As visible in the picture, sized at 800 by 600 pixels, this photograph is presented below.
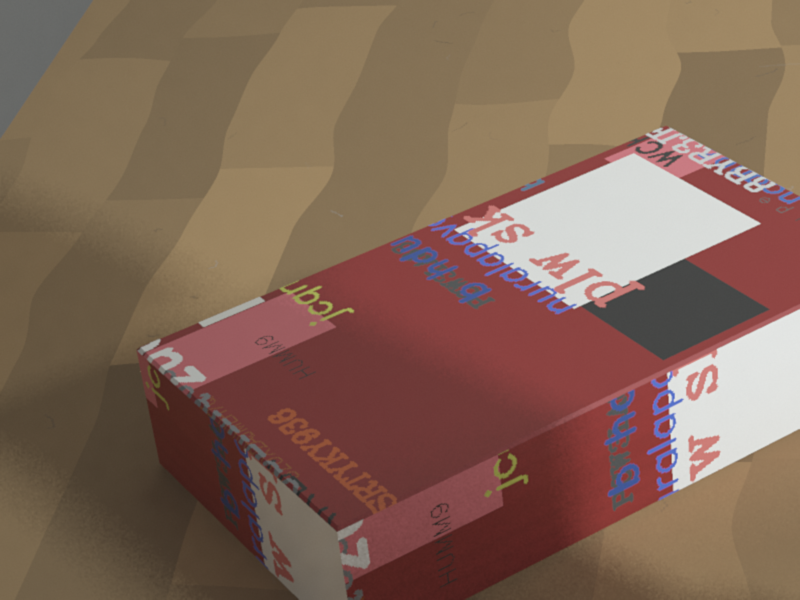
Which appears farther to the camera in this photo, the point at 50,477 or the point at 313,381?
the point at 50,477

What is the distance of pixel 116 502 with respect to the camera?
532 mm

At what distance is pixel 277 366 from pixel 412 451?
5.0 centimetres

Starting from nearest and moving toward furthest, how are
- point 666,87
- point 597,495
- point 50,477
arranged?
point 597,495, point 50,477, point 666,87

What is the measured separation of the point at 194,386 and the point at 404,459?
0.199ft

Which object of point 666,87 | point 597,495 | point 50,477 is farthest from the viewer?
point 666,87

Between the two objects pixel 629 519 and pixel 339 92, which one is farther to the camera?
pixel 339 92

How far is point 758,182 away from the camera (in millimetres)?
560

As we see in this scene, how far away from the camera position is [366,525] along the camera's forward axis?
1.509 ft

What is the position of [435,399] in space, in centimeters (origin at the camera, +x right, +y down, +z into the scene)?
(0.8, 2.2, 49.2)

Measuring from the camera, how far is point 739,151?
0.648m

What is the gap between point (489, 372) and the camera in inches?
19.64

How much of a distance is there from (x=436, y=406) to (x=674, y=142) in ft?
0.430

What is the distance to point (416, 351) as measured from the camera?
1.672ft

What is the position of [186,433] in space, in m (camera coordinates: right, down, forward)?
(-0.050, 0.032, 0.516)

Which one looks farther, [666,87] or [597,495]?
[666,87]

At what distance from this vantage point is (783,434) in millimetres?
524

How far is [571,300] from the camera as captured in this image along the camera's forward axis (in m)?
0.521

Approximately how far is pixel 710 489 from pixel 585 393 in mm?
46

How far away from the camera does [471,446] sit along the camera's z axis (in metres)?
0.475

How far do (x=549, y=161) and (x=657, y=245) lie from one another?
12.1cm

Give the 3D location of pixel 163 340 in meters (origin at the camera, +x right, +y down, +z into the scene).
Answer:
(-0.057, 0.010, 0.526)

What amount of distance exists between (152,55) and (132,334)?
179 millimetres
